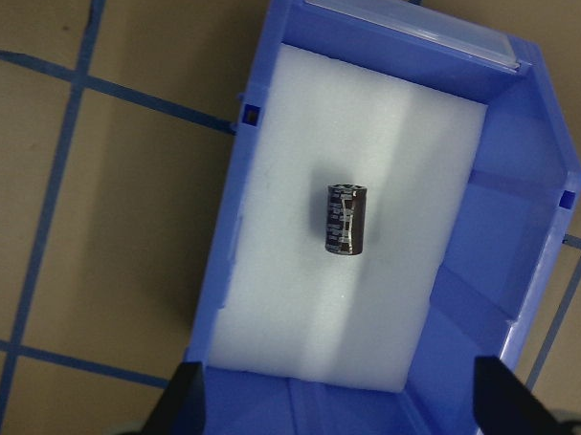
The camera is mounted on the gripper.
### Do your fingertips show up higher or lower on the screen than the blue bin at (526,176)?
The fingertips are lower in the image.

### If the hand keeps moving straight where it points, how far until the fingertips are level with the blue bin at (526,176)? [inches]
That'd be 5.9 inches.

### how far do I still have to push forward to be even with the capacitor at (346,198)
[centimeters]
The capacitor at (346,198): 18.4 centimeters.

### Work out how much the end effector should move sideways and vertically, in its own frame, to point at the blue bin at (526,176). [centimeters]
Aligning the claw with the blue bin at (526,176) in gripper coordinates takes 14.1 centimeters right and 6.5 centimeters up.

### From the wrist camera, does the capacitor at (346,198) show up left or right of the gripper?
Hmm, right.

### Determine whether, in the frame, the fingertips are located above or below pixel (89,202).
The fingertips appear below pixel (89,202) in the frame.

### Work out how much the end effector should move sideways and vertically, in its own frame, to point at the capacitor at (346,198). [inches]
Move the gripper 0.8 inches right and 1.9 inches up.

